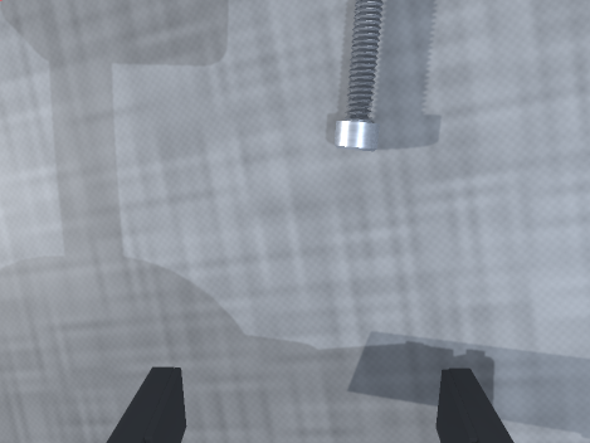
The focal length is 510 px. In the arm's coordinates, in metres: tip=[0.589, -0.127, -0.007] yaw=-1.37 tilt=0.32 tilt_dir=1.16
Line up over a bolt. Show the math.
Bolt: at (361, 81)
Where the gripper would land: (327, 369)
Offset right in the image ≈ 0.010 m
Offset up in the image ≈ 0.090 m
Image right, in the arm's axes = (cos(yaw), sin(yaw)) = (cos(-1.37), sin(-1.37)) = (0.199, -0.980)
Image up, in the arm's axes = (-sin(yaw), cos(yaw)) = (0.980, 0.199)
Move = offset right × image right + offset up × image up = 0.010 × (0.199, -0.980) + 0.090 × (0.980, 0.199) = (0.090, 0.008) m
Target = tip + move = (0.589, -0.127) + (0.090, 0.008) = (0.679, -0.119) m
Length of the move = √(0.090² + 0.008²) = 0.090 m
Already lined up (within 0.02 m)? 0.090 ≥ 0.02, so no
